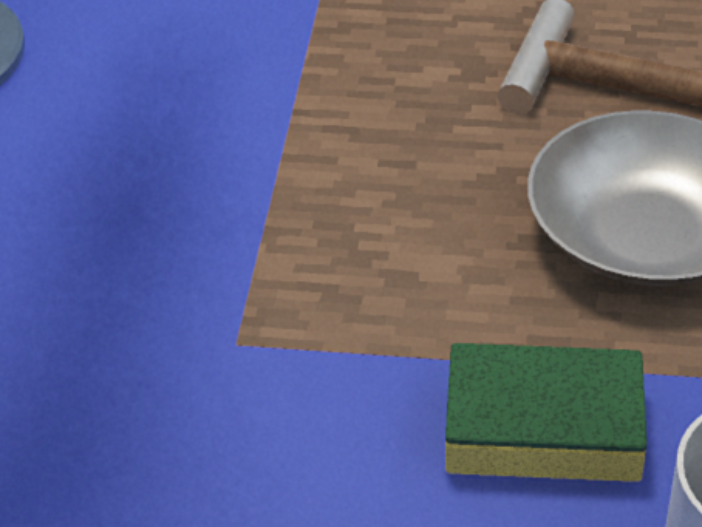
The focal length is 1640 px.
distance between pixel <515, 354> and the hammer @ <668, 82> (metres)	0.297
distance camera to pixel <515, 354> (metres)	0.961
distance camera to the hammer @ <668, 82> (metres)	1.156
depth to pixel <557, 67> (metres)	1.181
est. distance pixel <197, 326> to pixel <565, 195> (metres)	0.260
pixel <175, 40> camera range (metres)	1.243
